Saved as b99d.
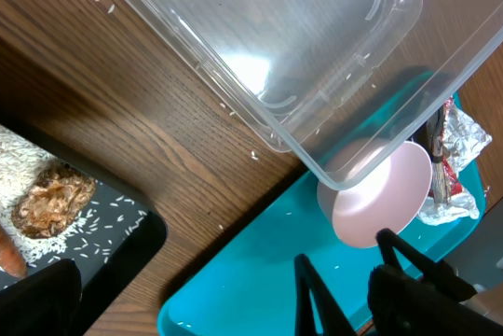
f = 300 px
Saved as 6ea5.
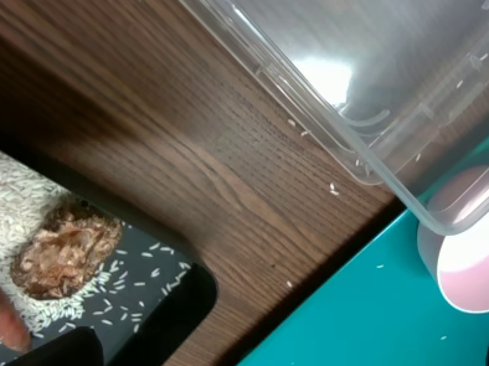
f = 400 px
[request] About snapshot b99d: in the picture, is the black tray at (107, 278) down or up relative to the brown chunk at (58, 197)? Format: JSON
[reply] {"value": "down"}
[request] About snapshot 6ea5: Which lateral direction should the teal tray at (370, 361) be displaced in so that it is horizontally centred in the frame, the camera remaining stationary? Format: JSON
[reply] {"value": "left"}
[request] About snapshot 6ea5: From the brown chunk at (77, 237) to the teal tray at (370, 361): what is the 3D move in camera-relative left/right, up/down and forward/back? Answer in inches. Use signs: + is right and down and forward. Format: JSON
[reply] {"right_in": 7.4, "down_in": 5.0, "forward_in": 6.2}
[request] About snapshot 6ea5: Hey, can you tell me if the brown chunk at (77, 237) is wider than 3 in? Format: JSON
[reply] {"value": false}
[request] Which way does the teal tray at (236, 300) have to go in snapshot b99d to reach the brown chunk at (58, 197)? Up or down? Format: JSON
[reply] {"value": "up"}
